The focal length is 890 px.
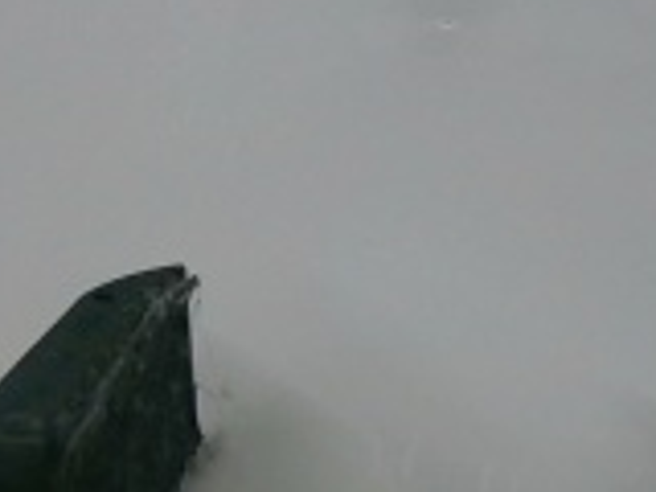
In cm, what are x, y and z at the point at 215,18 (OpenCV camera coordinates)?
(-2.5, -5.1, 20.5)

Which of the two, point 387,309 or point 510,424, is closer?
point 510,424

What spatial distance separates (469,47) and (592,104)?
0.033m

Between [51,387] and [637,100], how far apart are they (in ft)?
0.456

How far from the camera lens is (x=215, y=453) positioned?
0.320 ft

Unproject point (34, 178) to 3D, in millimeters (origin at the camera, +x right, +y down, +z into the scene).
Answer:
(-50, -11, 158)

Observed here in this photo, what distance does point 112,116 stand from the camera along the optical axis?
0.575ft

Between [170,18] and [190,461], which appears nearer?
[190,461]

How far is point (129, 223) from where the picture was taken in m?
0.143

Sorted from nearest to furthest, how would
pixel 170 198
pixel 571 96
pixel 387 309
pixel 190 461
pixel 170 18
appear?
pixel 190 461, pixel 387 309, pixel 170 198, pixel 571 96, pixel 170 18

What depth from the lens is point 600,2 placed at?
0.208m

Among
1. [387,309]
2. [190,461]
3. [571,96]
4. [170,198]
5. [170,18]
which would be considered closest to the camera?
[190,461]

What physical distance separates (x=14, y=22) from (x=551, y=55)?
0.118m

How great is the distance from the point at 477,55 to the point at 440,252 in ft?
0.234

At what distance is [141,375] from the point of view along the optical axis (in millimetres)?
80

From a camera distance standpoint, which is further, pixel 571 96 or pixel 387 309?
pixel 571 96

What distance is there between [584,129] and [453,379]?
8.1cm

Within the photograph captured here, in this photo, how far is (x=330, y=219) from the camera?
14.5 centimetres

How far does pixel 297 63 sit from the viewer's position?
0.190m

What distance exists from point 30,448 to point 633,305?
0.084 m

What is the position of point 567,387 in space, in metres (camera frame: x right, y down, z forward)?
(0.029, 0.017, 0.104)

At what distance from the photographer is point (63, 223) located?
0.469ft

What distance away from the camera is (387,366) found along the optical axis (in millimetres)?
109
